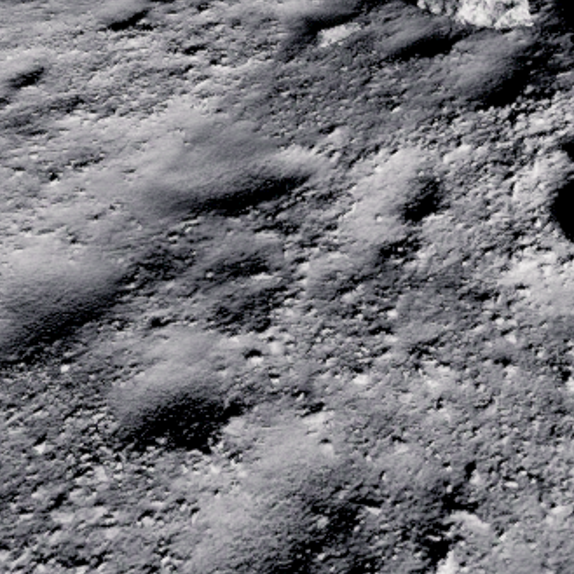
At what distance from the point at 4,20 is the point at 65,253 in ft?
12.2

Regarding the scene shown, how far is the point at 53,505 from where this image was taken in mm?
3071

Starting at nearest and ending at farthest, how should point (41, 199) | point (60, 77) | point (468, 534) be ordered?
point (468, 534) → point (41, 199) → point (60, 77)

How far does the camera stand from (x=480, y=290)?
151 inches

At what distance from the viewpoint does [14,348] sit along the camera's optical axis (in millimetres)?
3702

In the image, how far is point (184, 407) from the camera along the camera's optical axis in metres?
3.39

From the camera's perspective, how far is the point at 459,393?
339 centimetres

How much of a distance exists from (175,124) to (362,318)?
268 centimetres

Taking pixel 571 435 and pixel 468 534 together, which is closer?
pixel 468 534

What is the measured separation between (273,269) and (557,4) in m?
4.10

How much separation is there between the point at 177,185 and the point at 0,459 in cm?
240

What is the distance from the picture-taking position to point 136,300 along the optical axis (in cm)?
391

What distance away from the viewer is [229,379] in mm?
3500

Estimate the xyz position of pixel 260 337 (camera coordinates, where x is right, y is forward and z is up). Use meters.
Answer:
(-0.17, 3.68, -0.31)

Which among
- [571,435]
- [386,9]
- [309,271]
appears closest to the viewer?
[571,435]

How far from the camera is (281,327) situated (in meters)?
3.73

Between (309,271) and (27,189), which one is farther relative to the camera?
(27,189)

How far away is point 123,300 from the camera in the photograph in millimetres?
3914

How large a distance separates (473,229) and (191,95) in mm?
3021

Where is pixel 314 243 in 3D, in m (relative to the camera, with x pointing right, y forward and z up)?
(0.21, 4.19, 0.35)

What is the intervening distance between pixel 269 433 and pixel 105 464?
3.02 feet

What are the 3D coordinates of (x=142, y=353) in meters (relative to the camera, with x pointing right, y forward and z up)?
(-0.93, 3.64, -0.41)

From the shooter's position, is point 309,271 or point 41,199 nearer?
point 309,271
